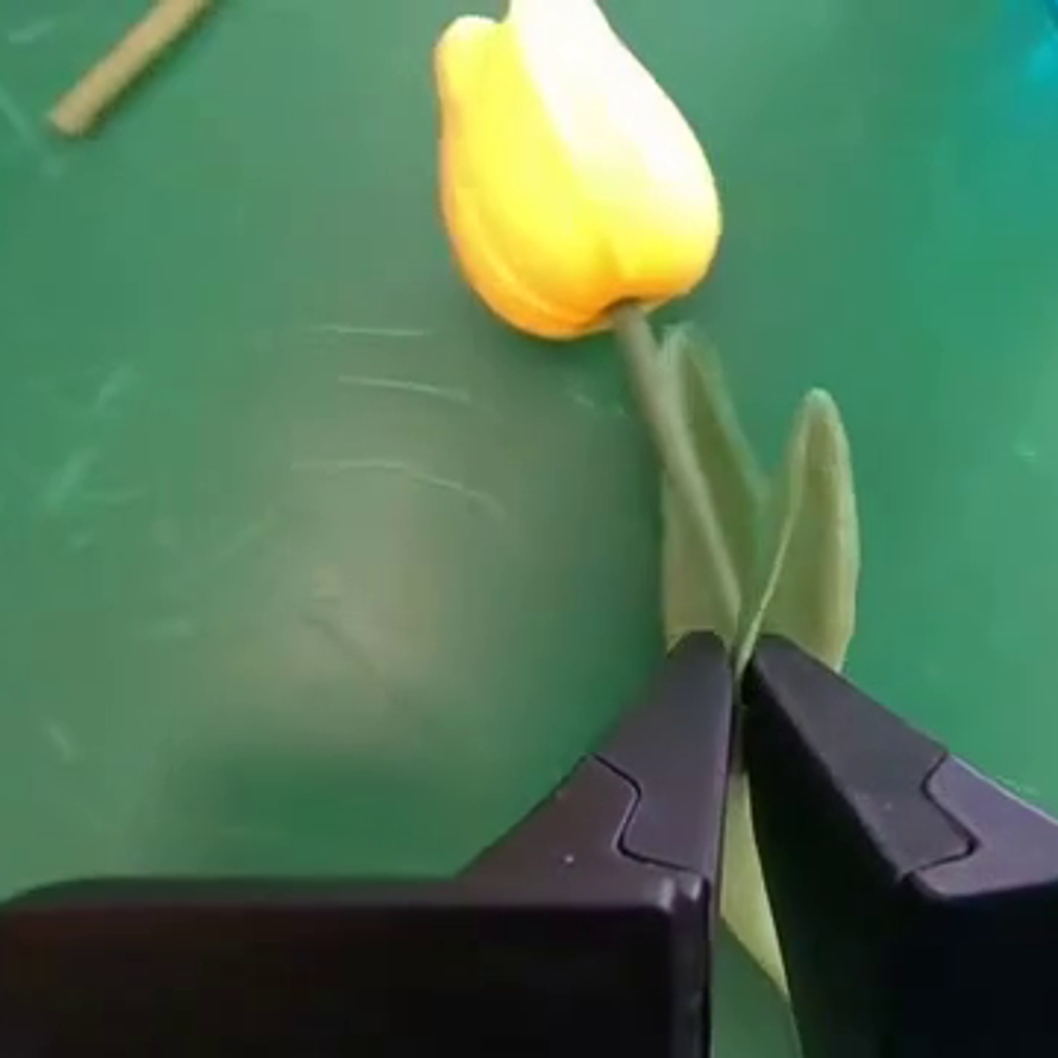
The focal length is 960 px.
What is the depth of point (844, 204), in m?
0.160
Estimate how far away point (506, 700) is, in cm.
13.5
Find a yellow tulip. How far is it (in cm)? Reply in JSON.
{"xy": [580, 201], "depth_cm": 11.8}
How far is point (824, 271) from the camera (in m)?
0.158
